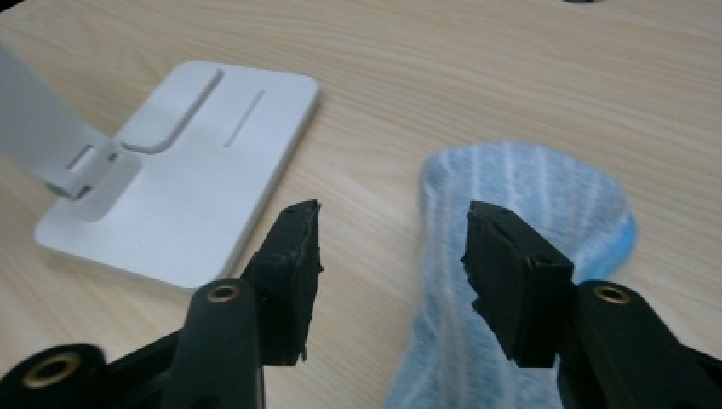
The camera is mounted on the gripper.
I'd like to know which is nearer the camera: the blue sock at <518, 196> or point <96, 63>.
The blue sock at <518, 196>

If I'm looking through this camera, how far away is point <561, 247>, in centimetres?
14.6 centimetres

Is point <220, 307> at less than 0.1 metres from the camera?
Yes

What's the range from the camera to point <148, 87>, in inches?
12.3 inches

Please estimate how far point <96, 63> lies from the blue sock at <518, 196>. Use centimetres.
38.7 centimetres

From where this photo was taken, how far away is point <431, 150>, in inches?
9.3 inches

